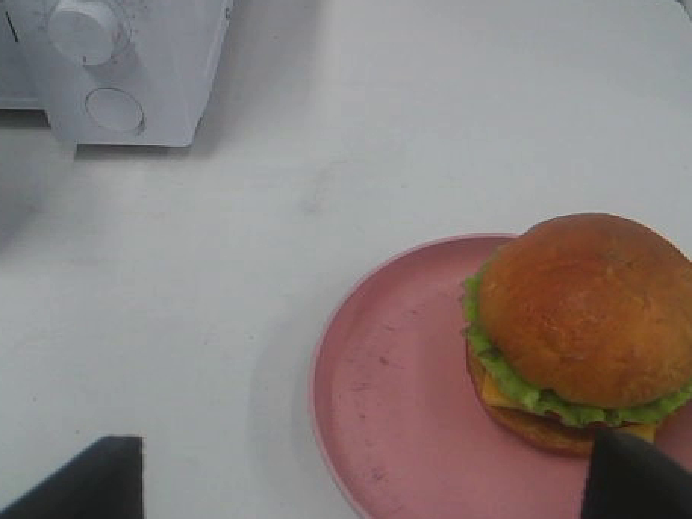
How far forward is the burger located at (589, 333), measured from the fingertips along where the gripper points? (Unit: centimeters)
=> ~19.2 centimeters
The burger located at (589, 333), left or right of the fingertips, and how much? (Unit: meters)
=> 0.100 meters right
